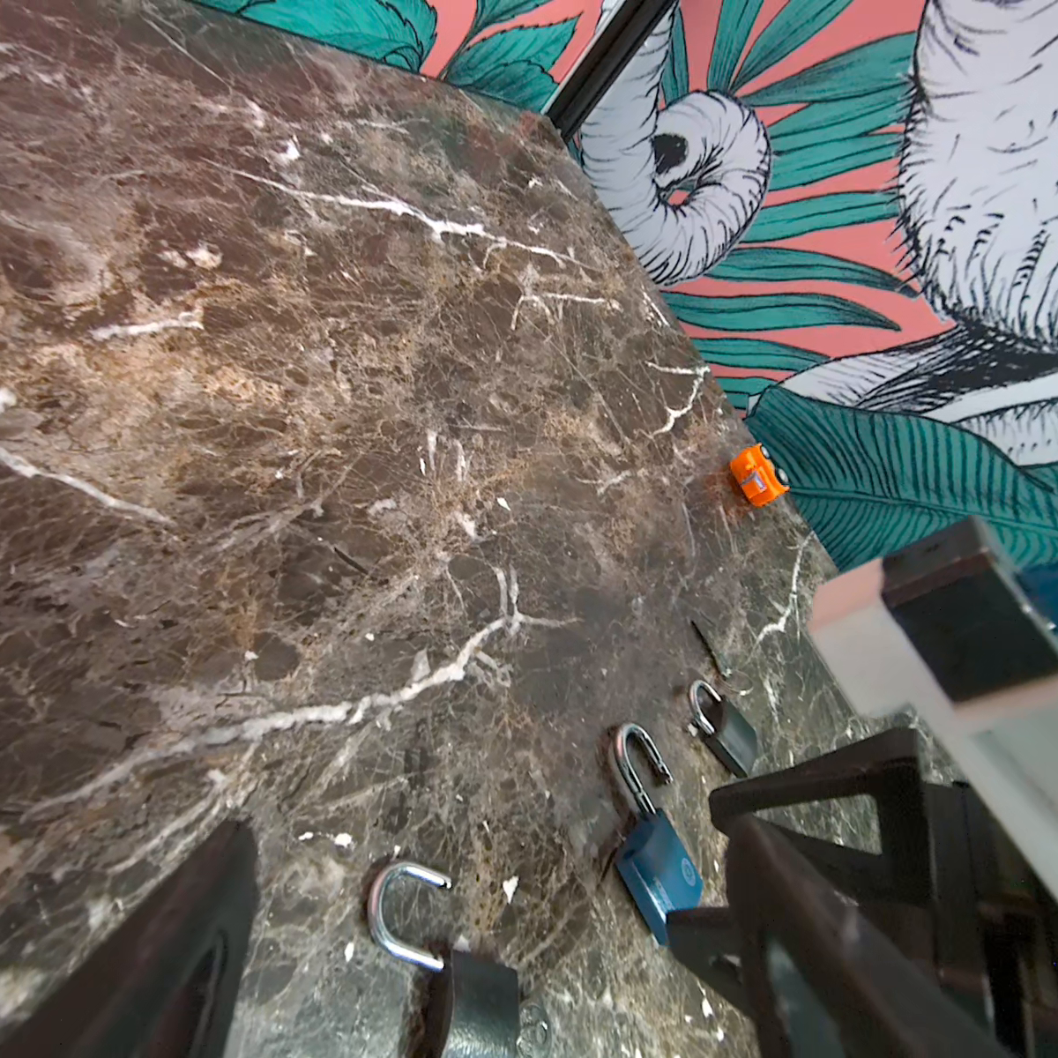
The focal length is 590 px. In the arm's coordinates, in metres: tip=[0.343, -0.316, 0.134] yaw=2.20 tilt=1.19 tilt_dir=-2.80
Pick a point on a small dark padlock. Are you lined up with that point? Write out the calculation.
Small dark padlock: at (476, 986)
Spot straight below the gripper: (240, 912)
Gap right in the picture ≈ 0.075 m
Gap up in the picture ≈ -0.018 m
Picture right, in the arm's axes = (cos(yaw), sin(yaw)) = (cos(2.20), sin(2.20)) = (-0.589, 0.808)
Picture up, in the arm's axes = (-sin(yaw), cos(yaw)) = (-0.808, -0.589)
Move = gap right * picture right + gap up * picture up = 0.075 * (-0.589, 0.808) + (-0.018) * (-0.808, -0.589) = (-0.030, 0.071) m
Target = tip + move = (0.343, -0.316) + (-0.030, 0.071) = (0.313, -0.245) m
Distance to move = sqrt((-0.030)^2 + 0.071^2) = 0.077 m
Lined up (within 0.02 m)? 0.077 >= 0.02, so no
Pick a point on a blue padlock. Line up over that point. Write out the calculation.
Blue padlock: at (658, 872)
Spot straight below the gripper: (240, 912)
Gap right in the picture ≈ 0.167 m
Gap up in the picture ≈ 0.017 m
Picture right, in the arm's axes = (cos(yaw), sin(yaw)) = (cos(2.20), sin(2.20)) = (-0.589, 0.808)
Picture up, in the arm's axes = (-sin(yaw), cos(yaw)) = (-0.808, -0.589)
Move = gap right * picture right + gap up * picture up = 0.167 * (-0.589, 0.808) + 0.017 * (-0.808, -0.589) = (-0.112, 0.125) m
Target = tip + move = (0.343, -0.316) + (-0.112, 0.125) = (0.231, -0.191) m
Distance to move = sqrt((-0.112)^2 + 0.125^2) = 0.168 m
Lined up before moving (within 0.02 m)? 0.168 >= 0.02, so no
